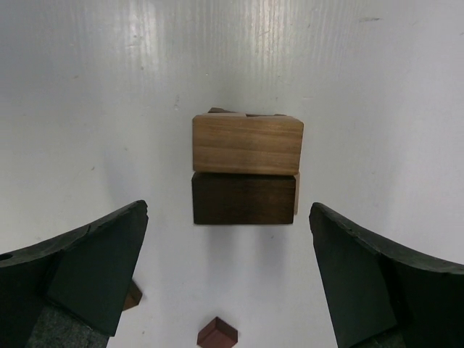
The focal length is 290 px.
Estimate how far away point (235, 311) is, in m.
0.28
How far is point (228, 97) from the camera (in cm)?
21.8
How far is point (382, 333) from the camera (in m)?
0.07
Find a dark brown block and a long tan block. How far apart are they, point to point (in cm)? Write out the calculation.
Dark brown block: pixel (226, 199), depth: about 16.1 cm
Long tan block: pixel (235, 144), depth: about 15.5 cm
Offset in the image plane: about 3.0 cm
Depth offset = 16.1 - 15.5 = 0.6 cm
Distance = sqrt(offset in the image plane^2 + depth offset^2) = sqrt(3.0^2 + 0.6^2) = 3.1 cm
